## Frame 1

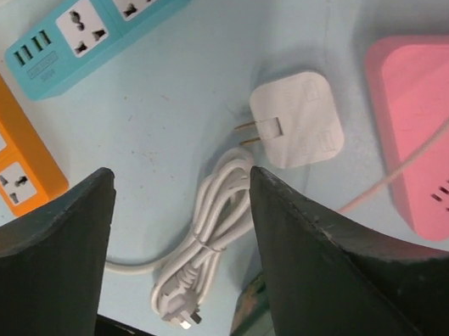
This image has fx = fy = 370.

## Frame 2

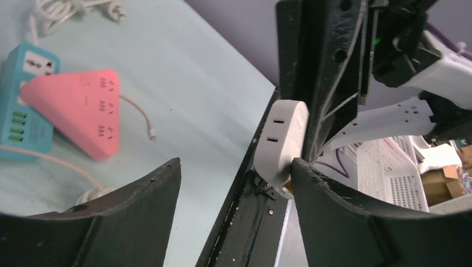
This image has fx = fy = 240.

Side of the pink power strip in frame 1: right.
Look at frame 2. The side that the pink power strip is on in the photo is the left.
